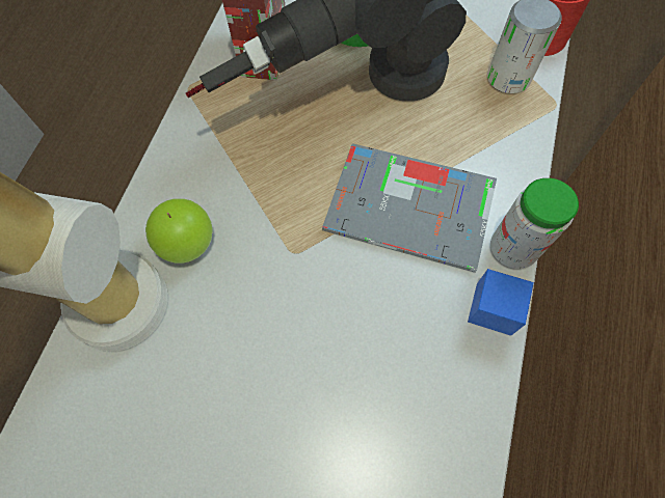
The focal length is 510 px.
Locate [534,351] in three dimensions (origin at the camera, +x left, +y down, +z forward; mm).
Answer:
(-478, 242, 1222)

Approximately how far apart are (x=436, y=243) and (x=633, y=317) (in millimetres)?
366

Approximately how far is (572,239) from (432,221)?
0.64 metres

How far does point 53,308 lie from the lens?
5.241 ft

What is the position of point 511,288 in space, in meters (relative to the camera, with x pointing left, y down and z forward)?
(-0.208, 0.046, 0.598)

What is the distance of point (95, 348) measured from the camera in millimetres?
620

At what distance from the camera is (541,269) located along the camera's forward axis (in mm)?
1340

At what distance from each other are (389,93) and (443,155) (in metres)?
0.13

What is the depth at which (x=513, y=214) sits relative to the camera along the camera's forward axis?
58.5cm

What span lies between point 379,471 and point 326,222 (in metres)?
0.31

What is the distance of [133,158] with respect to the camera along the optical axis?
71.94 inches

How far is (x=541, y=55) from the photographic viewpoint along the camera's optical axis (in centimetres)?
71.3

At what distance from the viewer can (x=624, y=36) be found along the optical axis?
202.2 centimetres

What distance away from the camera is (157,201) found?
2.338 feet

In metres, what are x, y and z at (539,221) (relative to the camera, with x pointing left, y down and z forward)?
(-0.221, -0.030, 0.552)

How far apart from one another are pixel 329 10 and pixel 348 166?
208mm

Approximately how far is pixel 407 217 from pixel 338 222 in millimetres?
94

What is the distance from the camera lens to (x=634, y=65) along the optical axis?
1.96m
